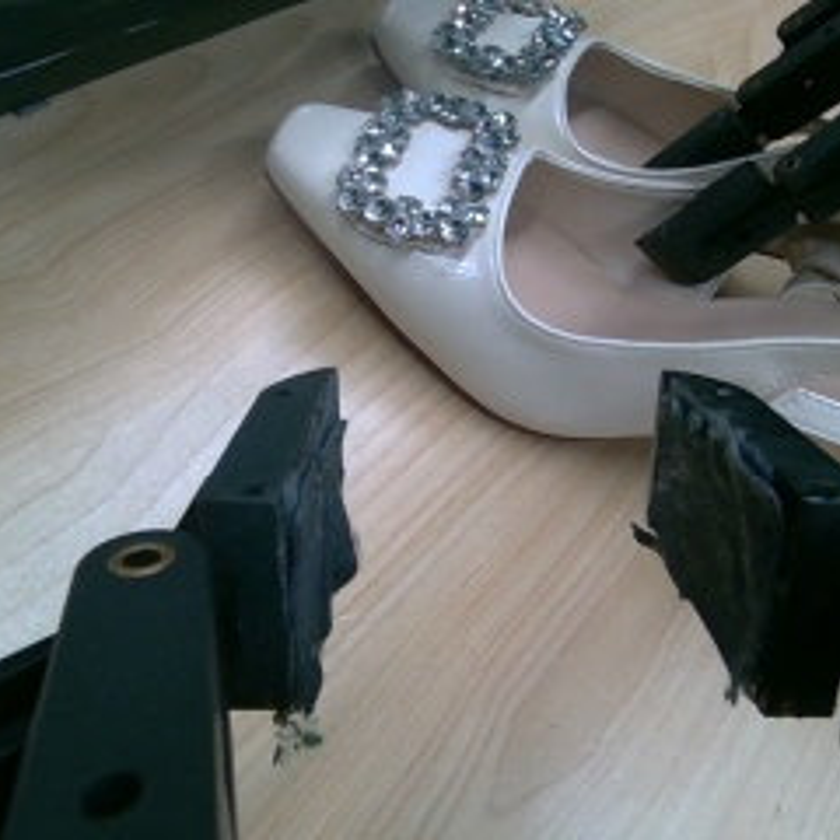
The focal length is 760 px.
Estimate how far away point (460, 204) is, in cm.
20.3
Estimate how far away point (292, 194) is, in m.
0.215
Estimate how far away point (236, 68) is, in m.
0.256
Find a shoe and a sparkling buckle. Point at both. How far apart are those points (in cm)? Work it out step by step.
Shoe: at (481, 281), depth ≈ 20.0 cm
Sparkling buckle: at (393, 218), depth ≈ 20.2 cm
Gap in the image plane ≈ 2.9 cm
Depth gap = 20.2 − 20.0 = 0.2 cm
Distance = √(gap in the image plane² + depth gap²) = √(2.9² + 0.2²) = 2.9 cm
